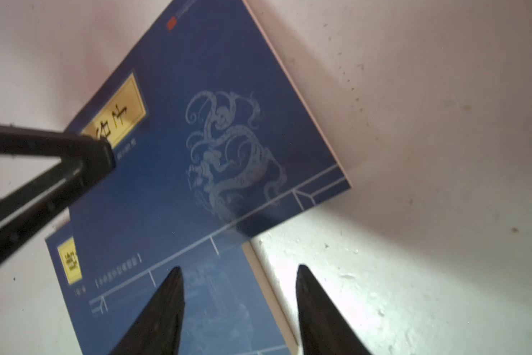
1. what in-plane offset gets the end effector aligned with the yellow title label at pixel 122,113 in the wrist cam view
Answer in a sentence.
The end effector points straight at the yellow title label at pixel 122,113 after shifting 0.087 m to the left and 0.029 m up.
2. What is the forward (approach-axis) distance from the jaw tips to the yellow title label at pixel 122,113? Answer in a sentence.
The fingertips would draw even with the yellow title label at pixel 122,113 after a forward move of 0.098 m.
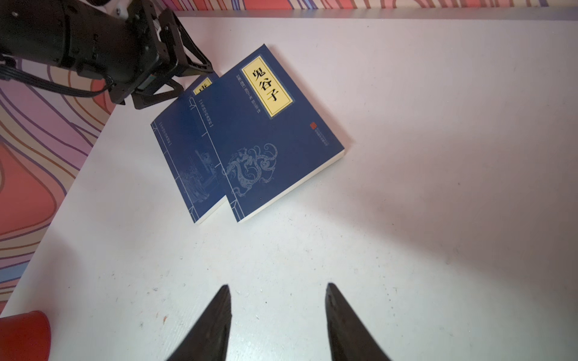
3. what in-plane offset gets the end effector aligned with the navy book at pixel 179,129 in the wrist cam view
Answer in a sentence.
The end effector points straight at the navy book at pixel 179,129 after shifting 0.149 m to the left and 0.018 m up.
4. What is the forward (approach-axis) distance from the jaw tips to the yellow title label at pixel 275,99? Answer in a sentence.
The fingertips would draw even with the yellow title label at pixel 275,99 after a forward move of 0.205 m.
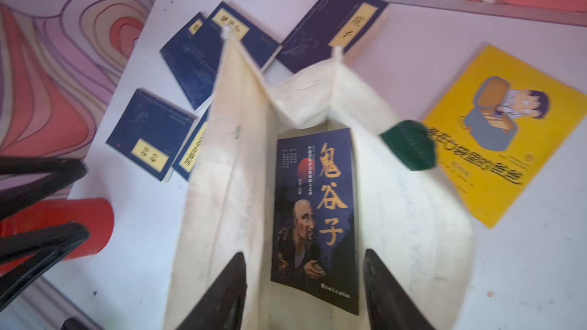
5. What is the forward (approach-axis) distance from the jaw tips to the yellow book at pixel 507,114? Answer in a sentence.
The fingertips would draw even with the yellow book after a forward move of 0.243 m.
